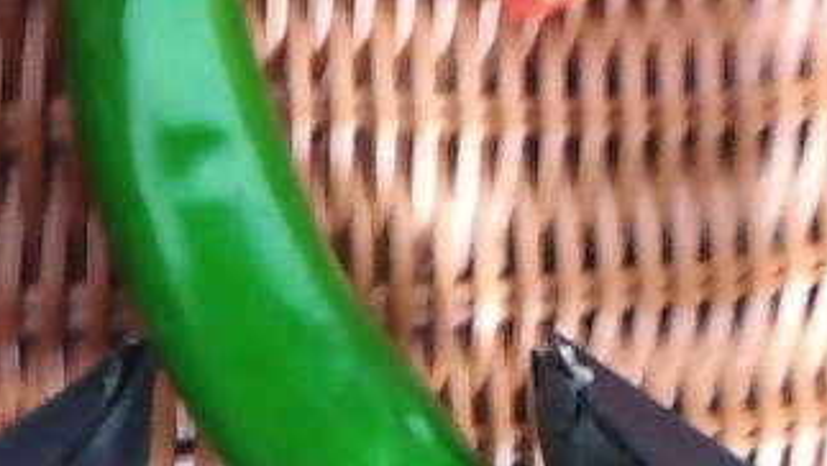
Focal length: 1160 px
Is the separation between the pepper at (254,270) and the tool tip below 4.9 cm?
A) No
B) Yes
B
